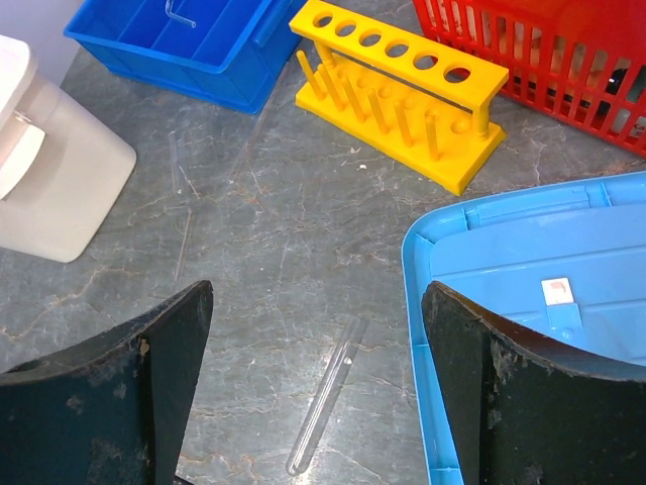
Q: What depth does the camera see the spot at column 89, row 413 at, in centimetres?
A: 7.1 centimetres
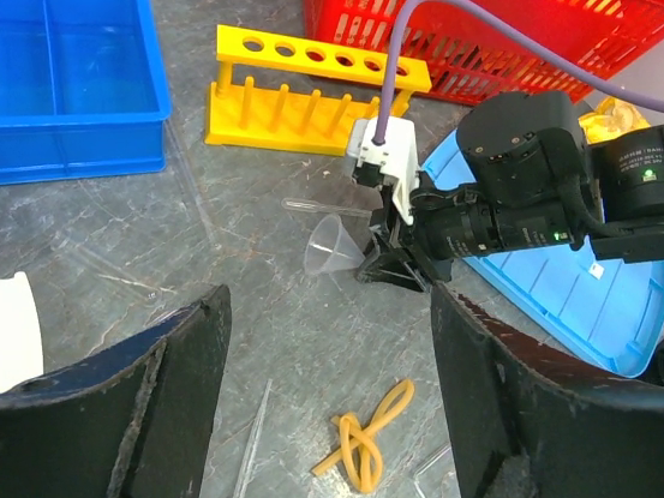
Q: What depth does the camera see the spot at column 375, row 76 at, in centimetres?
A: 48.6 centimetres
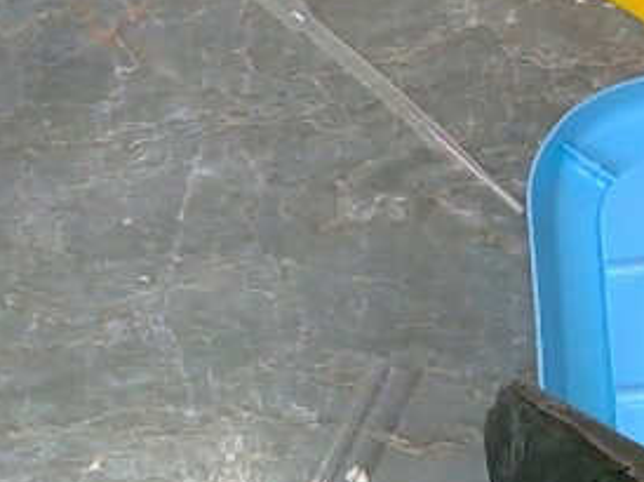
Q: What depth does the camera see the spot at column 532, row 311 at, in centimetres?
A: 32.3 centimetres
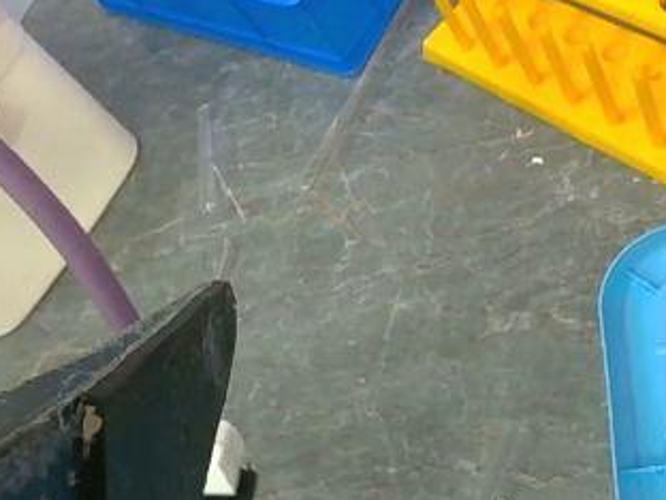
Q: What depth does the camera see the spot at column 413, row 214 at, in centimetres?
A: 52.4 centimetres
